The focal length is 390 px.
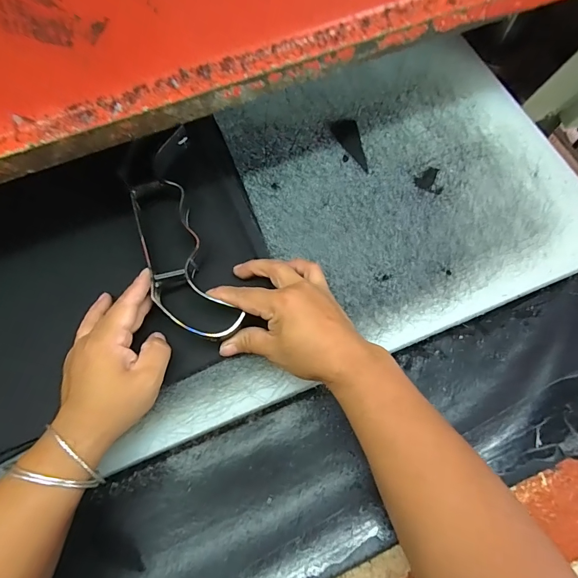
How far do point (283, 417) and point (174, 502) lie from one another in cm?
12.4

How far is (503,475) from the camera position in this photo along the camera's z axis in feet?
1.114

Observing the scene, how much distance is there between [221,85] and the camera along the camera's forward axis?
31.1 cm

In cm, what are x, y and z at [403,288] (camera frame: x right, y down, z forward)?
(11.7, -0.1, 39.4)

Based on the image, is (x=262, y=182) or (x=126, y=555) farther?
(x=262, y=182)

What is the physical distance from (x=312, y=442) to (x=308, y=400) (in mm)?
39

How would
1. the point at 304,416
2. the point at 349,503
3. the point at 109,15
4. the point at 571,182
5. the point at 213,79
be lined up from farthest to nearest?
1. the point at 571,182
2. the point at 304,416
3. the point at 349,503
4. the point at 213,79
5. the point at 109,15

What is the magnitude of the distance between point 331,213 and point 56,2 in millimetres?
281

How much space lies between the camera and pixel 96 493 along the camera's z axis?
1.153ft

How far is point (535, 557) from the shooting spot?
8.94 inches

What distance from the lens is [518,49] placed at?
0.531 metres

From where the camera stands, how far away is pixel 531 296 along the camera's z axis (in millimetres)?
425

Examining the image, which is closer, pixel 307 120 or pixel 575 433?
pixel 575 433

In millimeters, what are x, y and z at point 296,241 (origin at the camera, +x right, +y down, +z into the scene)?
(8, -51, 413)

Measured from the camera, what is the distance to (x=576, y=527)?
334 mm

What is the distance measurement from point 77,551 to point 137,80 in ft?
1.292

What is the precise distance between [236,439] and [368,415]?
0.148 m

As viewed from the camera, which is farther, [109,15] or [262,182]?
[262,182]

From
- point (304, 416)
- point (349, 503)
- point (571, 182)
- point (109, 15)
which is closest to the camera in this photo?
point (109, 15)

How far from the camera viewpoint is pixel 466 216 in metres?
0.420

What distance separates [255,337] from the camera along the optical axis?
1.122ft

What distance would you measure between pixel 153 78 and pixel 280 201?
0.172 meters

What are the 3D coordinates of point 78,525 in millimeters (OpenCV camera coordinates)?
(-185, 208, 340)
